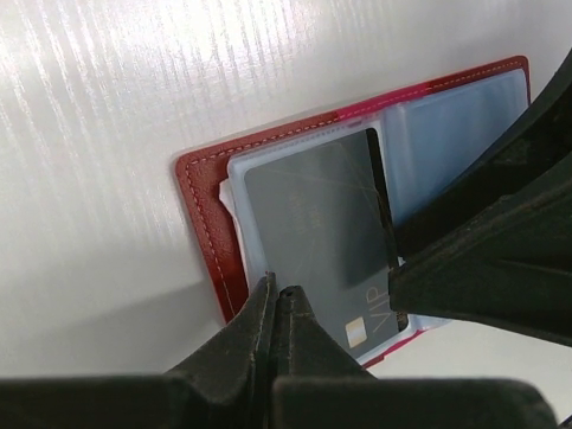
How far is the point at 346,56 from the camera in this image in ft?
0.537

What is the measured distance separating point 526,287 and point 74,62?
145 mm

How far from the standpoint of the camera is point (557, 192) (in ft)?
0.388

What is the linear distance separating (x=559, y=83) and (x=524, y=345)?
15.2 centimetres

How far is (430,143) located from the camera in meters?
0.175

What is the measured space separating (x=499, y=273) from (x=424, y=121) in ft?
0.209

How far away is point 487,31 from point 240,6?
107mm

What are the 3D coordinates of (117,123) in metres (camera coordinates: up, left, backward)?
(0.026, 0.048, -0.135)

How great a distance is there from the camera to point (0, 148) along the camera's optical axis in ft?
0.407

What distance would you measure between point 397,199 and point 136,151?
0.093 m

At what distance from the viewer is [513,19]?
0.195m

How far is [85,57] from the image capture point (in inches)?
5.09

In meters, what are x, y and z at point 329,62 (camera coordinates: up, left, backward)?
(0.052, -0.015, -0.161)

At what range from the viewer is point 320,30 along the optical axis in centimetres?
15.8

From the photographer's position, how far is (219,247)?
0.503 ft

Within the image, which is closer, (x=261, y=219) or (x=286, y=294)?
(x=286, y=294)

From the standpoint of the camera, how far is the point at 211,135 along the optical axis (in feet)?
0.485

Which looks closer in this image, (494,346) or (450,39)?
(450,39)

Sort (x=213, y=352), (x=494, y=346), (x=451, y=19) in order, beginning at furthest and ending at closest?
(x=494, y=346)
(x=451, y=19)
(x=213, y=352)

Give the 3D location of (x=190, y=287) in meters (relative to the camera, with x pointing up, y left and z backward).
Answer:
(-0.024, 0.031, -0.153)

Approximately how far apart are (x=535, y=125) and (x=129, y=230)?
13.4 centimetres

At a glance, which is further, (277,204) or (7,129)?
(277,204)

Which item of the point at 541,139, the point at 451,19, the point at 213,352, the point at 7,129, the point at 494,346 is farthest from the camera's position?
the point at 494,346
